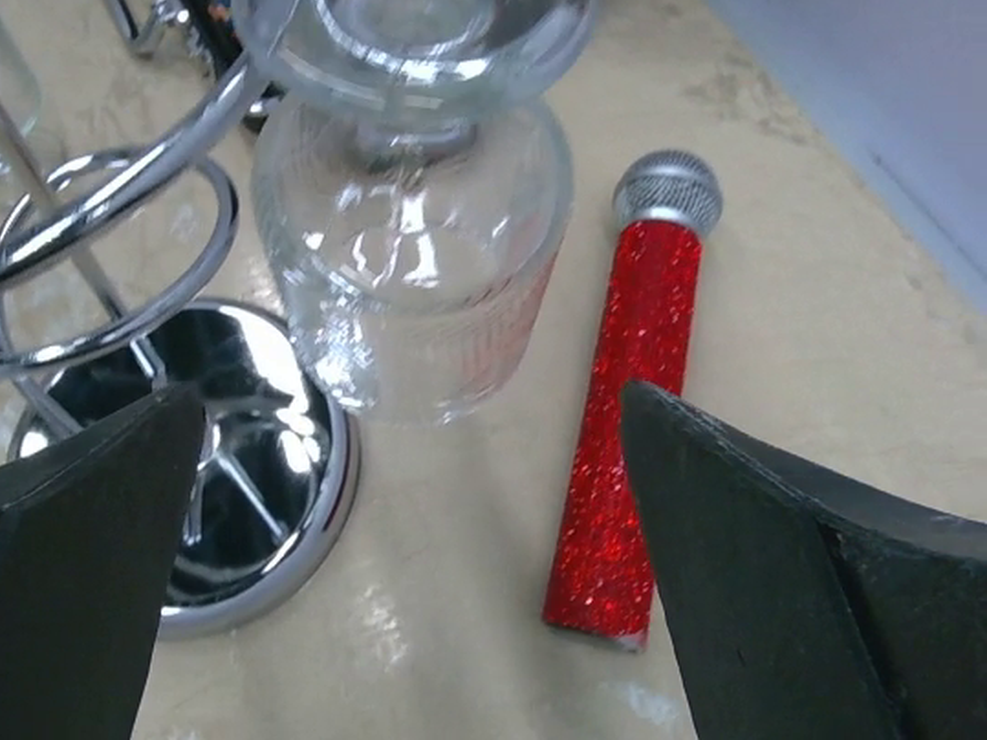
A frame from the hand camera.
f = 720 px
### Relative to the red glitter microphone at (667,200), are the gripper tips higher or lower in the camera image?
lower

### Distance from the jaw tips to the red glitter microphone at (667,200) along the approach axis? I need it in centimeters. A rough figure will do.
17

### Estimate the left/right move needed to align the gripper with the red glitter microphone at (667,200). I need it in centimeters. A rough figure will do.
right: 12

